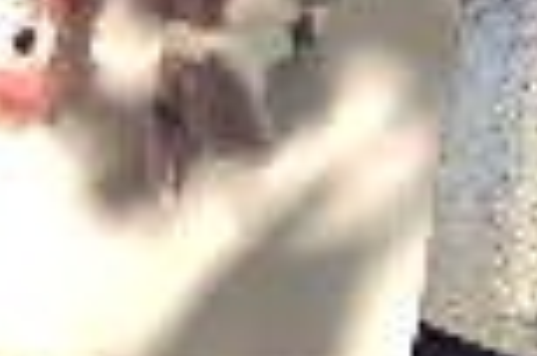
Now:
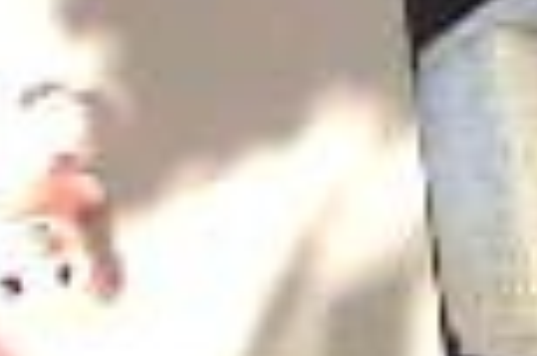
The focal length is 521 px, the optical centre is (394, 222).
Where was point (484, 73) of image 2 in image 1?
[523, 33]
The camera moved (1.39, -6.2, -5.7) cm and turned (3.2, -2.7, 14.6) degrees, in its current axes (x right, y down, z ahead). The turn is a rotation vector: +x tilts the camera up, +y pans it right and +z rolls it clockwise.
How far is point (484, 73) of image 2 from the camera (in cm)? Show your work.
Same point in image 1: (523, 33)
Lens distortion: too large to triangulate
Depth: about 110.3 cm
